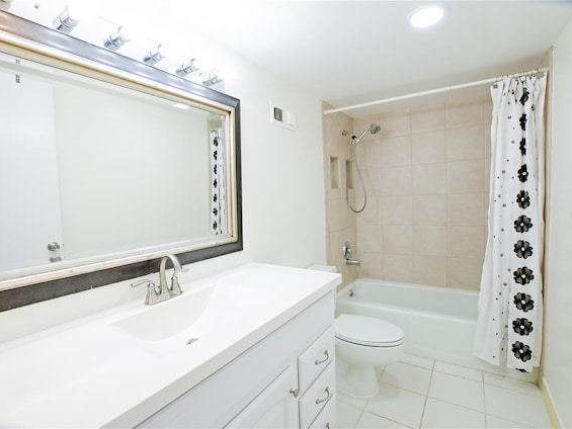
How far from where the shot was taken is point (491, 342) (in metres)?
1.95

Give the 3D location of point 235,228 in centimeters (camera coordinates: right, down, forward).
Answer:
(-28, 7, 154)

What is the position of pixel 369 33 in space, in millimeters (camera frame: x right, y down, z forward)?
(433, -944, 1492)

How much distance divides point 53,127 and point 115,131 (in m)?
0.21

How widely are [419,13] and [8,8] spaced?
60.9 inches

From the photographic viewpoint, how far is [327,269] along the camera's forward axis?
2.21 meters

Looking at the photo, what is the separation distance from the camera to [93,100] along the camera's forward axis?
1.02 meters

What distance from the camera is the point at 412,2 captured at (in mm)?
1257

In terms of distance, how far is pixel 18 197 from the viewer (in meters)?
0.84

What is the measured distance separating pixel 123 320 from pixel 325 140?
2.08 m

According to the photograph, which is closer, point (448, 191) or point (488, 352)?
point (488, 352)

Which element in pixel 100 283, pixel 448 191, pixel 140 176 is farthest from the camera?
pixel 448 191

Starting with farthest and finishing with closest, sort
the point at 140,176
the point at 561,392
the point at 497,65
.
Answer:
the point at 497,65 > the point at 561,392 > the point at 140,176

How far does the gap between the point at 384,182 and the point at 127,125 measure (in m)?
2.50

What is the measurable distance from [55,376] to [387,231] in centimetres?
288

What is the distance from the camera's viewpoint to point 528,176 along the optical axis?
184 cm

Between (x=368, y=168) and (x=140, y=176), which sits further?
(x=368, y=168)

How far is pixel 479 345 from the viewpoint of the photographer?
6.60 ft

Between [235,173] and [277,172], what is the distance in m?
0.43

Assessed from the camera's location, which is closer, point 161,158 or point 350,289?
point 161,158

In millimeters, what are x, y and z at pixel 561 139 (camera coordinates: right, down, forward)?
(1477, -404, 1546)

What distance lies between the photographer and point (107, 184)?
107 cm

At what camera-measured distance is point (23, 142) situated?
847 mm
